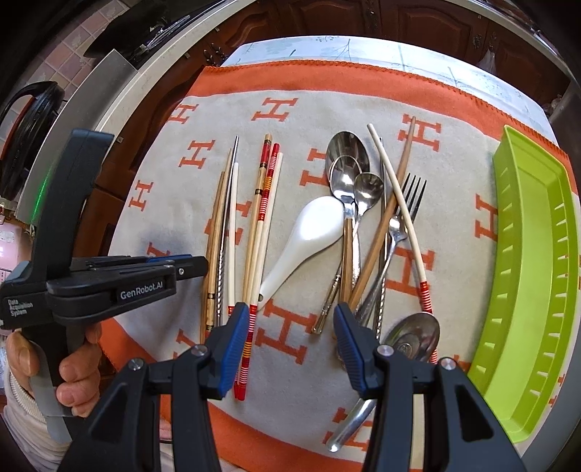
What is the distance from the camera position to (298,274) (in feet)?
0.581

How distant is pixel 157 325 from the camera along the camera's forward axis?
20.3 cm

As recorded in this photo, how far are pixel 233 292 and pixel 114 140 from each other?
32.4cm

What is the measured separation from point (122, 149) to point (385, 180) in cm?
40.3

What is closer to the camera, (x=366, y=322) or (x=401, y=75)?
(x=366, y=322)

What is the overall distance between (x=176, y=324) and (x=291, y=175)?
0.188 meters

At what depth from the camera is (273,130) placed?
217 mm

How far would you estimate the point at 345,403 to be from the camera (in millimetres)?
144

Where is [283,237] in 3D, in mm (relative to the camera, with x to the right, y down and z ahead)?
(-7, -10, 187)

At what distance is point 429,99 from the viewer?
177 millimetres

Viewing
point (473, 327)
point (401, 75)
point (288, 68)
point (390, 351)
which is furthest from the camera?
point (288, 68)

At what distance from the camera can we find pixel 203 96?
27.0 cm

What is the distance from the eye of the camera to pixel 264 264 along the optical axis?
0.188 metres

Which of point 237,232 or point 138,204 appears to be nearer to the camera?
point 237,232

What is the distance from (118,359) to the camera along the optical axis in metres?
0.205

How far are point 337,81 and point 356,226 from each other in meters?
0.196

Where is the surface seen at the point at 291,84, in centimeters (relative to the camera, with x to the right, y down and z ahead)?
(0.0, -21.5, 23.0)

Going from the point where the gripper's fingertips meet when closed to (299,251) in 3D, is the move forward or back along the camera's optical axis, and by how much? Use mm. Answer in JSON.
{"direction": "forward", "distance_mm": 38}

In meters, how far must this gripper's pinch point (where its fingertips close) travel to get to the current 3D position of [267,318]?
0.055

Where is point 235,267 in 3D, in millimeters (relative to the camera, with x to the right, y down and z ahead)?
(-50, 15, 193)

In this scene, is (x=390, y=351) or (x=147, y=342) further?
(x=147, y=342)

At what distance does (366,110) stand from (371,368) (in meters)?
0.235

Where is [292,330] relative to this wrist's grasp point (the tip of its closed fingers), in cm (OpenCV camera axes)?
(0.0, 2.7, 4.0)

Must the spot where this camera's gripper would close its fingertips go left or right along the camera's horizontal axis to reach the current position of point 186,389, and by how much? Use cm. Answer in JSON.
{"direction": "left", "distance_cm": 3.4}

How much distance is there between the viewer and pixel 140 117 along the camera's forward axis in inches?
10.77

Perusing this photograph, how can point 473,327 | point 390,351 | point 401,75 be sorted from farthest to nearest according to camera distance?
point 401,75
point 473,327
point 390,351

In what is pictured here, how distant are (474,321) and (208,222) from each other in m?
0.264
